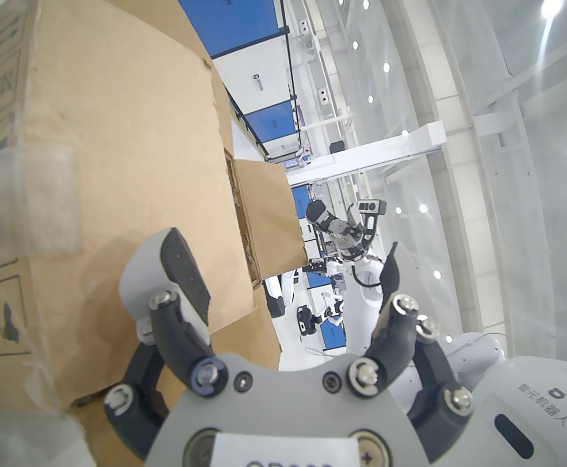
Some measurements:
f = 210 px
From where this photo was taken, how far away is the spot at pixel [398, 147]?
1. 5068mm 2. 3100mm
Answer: 1
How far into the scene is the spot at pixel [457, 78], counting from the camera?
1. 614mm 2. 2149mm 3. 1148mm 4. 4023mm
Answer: 4
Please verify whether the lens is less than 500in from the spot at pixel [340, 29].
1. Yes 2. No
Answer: 1
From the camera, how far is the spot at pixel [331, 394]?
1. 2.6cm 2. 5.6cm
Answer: 2
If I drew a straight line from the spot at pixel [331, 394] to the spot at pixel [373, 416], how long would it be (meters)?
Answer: 0.011m.
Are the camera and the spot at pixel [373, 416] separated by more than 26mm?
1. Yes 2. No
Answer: 1
